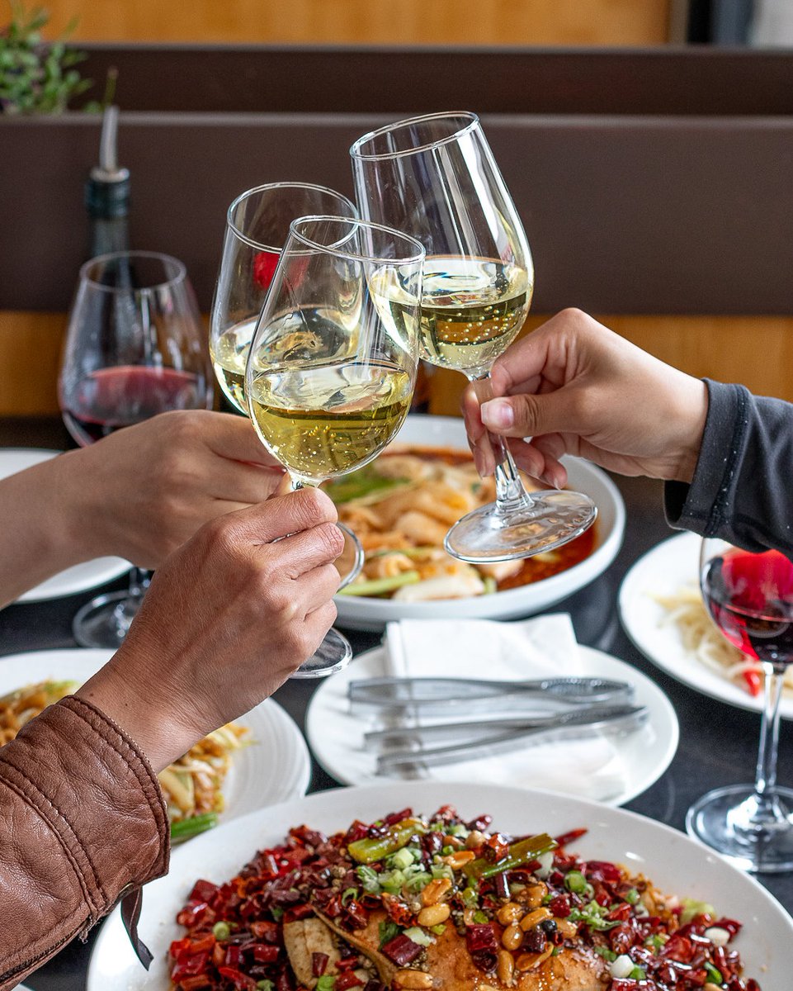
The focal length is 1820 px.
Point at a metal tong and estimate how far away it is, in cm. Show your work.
Pixel: (480, 694)
Endpoints: (347, 694), (633, 690)
Size in the image = √((633 − 347)² + (694 − 690)²) = 286 px
Physical size ≈ 13.8 cm
Distance from the camera = focal length × physical size ÷ size in the image = 1820 × 13.8 ÷ 286 = 87.8 cm
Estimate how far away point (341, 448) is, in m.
0.680
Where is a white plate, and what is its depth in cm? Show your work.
Pixel: (360, 761)
Endpoints: (306, 725), (677, 732)
Size in the image = √((677 − 306)² + (732 − 725)²) = 371 px
Physical size ≈ 17.5 cm
Distance from the camera = focal length × physical size ÷ size in the image = 1820 × 17.5 ÷ 371 = 85.8 cm
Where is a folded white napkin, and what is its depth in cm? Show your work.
Pixel: (508, 663)
Endpoints: (403, 619), (615, 796)
Size in the image = √((615 − 403)² + (796 − 619)²) = 276 px
Physical size ≈ 13.8 cm
Distance from the camera = focal length × physical size ÷ size in the image = 1820 × 13.8 ÷ 276 = 91.0 cm
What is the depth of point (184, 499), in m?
0.812
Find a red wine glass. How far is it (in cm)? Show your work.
Pixel: (129, 378)
Endpoints: (103, 646), (142, 253)
Size in the image = √((142 − 103)² + (646 − 253)²) = 395 px
Physical size ≈ 21.6 cm
Distance from the camera = focal length × physical size ÷ size in the image = 1820 × 21.6 ÷ 395 = 99.5 cm
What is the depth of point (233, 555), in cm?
66.1
